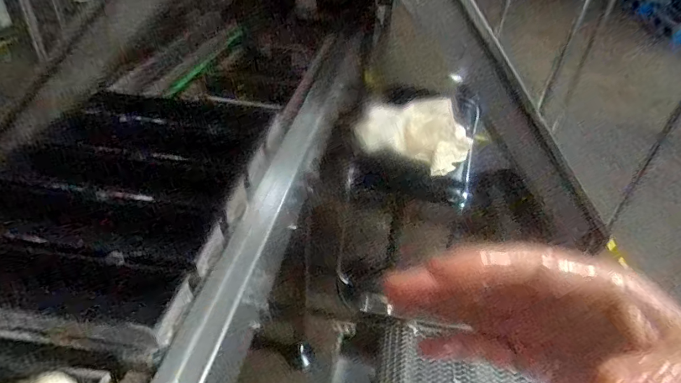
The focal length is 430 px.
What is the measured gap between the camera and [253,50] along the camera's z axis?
1.52 m

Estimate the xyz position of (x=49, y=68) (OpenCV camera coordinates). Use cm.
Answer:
(-96.9, -40.8, 150.8)

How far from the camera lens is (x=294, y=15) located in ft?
4.92

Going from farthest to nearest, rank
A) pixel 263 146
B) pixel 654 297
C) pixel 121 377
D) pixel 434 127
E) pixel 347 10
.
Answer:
pixel 347 10
pixel 434 127
pixel 263 146
pixel 121 377
pixel 654 297

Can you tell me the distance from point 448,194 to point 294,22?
30.75 inches

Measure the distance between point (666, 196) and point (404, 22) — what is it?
35.73 inches

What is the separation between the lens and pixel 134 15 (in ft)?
4.54

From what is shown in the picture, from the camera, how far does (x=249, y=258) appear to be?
0.66 meters

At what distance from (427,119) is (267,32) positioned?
633 mm

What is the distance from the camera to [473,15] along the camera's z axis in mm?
1235

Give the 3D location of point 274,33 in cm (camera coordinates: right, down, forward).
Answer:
(-21.9, -53.2, 151.2)

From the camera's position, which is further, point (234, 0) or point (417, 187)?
point (234, 0)

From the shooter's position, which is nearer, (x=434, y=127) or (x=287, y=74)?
(x=434, y=127)

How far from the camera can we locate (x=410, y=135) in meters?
1.30

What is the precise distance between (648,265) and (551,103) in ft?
1.36

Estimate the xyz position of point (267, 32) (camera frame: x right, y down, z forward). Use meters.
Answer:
(-0.244, -0.531, 1.504)

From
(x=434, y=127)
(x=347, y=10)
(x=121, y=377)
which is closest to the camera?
(x=121, y=377)

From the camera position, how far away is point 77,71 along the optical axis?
4.853 ft

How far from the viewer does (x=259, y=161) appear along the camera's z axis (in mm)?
797

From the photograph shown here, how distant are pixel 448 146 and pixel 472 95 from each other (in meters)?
0.24

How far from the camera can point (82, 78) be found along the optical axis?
148.0 centimetres

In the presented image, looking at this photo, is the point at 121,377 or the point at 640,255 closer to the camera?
the point at 121,377

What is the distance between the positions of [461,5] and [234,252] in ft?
3.25
